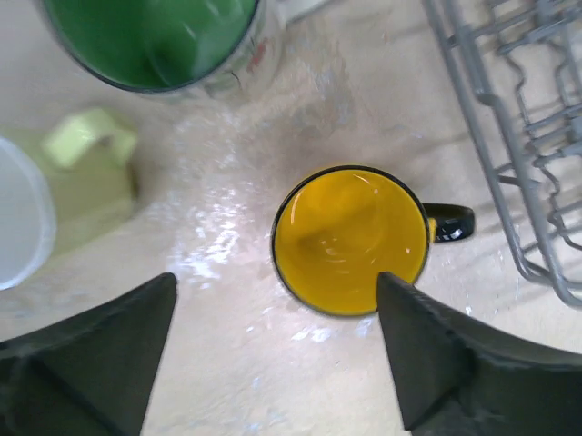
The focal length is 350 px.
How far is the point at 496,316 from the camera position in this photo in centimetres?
29.3

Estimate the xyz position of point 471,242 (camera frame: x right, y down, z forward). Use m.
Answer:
(0.140, 0.017, 0.280)

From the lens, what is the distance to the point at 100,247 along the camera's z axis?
0.293 m

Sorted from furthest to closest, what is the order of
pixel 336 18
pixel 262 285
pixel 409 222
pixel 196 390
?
pixel 196 390, pixel 262 285, pixel 336 18, pixel 409 222

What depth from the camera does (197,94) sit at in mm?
176

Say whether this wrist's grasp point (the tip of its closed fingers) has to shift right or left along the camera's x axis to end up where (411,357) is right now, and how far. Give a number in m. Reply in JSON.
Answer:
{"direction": "right", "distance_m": 0.043}

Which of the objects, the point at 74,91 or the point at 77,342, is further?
the point at 74,91

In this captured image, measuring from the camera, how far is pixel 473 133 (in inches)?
9.78

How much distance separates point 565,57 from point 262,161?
0.228 m

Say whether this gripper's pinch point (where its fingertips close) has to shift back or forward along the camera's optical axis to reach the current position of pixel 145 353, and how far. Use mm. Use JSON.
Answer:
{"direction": "back", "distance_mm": 34}

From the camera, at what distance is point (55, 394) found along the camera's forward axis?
0.072 meters

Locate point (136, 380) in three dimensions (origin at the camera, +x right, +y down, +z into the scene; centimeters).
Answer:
(-4.9, 4.9, 10.9)

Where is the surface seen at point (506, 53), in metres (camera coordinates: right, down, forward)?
(0.148, -0.118, 0.245)

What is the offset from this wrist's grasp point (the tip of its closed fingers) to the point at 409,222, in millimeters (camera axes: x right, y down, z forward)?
(75, -24, 58)

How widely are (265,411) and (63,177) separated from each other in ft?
0.846

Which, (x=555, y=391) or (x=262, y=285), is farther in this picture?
(x=262, y=285)

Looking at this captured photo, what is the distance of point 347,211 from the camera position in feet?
0.902

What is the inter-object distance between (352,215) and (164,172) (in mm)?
151

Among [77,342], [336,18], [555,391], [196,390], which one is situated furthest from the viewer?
[196,390]

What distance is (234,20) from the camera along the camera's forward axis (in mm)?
250

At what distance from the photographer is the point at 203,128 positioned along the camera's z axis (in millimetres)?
269

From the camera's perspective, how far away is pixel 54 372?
7.1cm

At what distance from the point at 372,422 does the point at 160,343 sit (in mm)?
264

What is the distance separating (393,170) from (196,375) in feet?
0.804

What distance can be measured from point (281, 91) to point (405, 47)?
9.4 cm

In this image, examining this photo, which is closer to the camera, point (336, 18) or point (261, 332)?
point (336, 18)

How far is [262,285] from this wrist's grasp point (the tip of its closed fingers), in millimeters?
150
